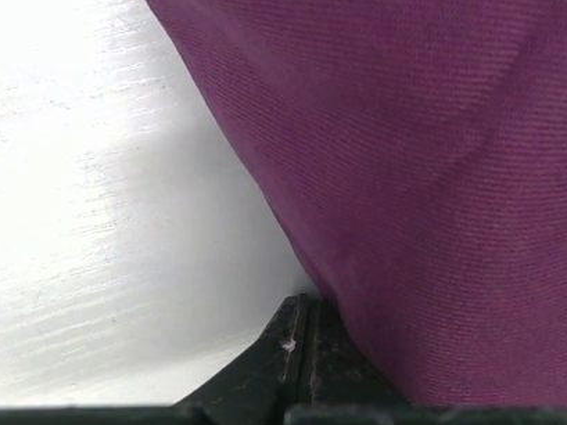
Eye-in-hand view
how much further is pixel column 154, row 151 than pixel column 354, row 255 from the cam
2 cm.

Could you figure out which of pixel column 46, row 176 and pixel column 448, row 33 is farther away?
Pixel column 46, row 176.

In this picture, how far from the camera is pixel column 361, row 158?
9 cm.

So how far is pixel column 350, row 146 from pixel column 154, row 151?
5 cm.

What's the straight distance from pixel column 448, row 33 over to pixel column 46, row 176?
9 cm.

